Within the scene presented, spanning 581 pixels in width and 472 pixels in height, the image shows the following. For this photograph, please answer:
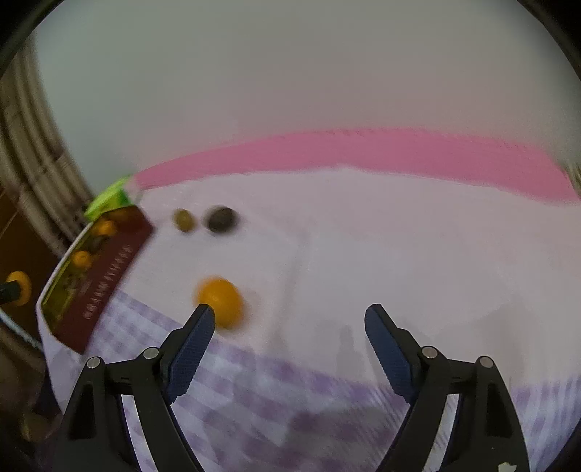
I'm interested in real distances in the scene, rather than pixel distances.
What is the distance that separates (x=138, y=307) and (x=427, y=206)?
0.33 meters

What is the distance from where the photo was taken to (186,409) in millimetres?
121

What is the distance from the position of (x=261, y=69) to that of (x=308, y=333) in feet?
1.42

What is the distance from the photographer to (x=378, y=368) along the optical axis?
0.386 feet

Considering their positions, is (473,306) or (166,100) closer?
(473,306)

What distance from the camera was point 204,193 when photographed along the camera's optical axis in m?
0.33

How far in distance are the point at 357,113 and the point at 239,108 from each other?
0.791 feet

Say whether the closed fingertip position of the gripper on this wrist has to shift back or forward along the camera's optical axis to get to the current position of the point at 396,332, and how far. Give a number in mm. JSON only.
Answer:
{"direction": "back", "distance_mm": 49}

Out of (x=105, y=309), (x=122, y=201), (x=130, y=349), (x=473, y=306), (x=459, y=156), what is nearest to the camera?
(x=473, y=306)

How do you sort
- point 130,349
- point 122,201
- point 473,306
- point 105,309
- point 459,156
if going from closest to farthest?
point 473,306, point 130,349, point 105,309, point 459,156, point 122,201

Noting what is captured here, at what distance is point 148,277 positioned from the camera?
0.23 m

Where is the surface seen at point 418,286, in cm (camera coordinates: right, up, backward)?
(9.7, -3.0, -14.7)

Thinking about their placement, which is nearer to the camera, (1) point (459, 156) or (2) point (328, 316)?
(2) point (328, 316)

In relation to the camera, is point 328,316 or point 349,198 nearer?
point 328,316

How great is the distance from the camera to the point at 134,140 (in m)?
0.53

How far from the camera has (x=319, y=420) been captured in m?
0.10

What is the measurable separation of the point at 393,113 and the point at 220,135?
1.247 feet

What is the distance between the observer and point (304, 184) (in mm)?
274

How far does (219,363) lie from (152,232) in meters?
0.25

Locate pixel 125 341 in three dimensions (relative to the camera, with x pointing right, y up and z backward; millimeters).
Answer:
(-172, -99, -172)

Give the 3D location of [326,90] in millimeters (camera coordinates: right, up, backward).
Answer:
(67, 280, -325)

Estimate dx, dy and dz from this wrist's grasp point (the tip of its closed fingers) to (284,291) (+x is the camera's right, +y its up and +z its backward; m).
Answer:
(-0.005, 0.001, -0.047)

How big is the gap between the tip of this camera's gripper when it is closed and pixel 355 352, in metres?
0.05

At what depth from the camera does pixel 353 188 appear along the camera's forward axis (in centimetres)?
24.4

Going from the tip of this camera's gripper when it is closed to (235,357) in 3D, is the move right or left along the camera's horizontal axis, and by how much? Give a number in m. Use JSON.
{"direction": "left", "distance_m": 0.041}

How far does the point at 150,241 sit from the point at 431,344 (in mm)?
351

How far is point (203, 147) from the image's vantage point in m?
0.50
